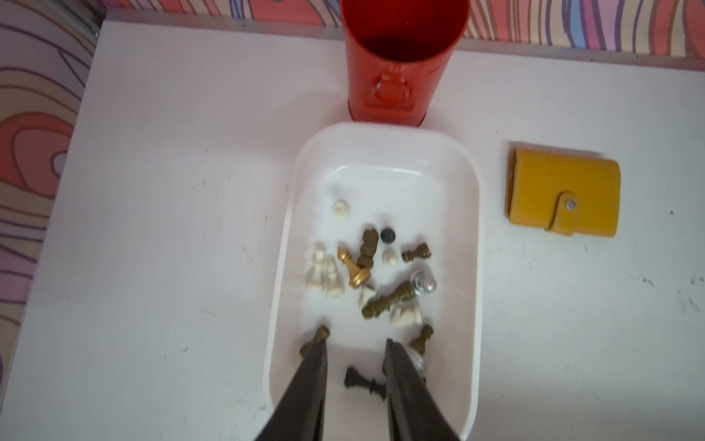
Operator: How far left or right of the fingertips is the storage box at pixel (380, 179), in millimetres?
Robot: Close to 30 millimetres right.
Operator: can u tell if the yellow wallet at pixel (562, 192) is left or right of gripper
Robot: Easy: right.
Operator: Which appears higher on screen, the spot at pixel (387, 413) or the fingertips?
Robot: The fingertips are higher in the photo.
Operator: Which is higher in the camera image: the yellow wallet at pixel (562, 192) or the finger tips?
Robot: In the camera image, the yellow wallet at pixel (562, 192) appears higher than the finger tips.
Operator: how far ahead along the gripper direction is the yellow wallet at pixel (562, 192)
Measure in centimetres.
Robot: The yellow wallet at pixel (562, 192) is 17.3 centimetres ahead.
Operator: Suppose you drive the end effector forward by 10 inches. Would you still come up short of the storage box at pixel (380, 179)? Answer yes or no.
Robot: No
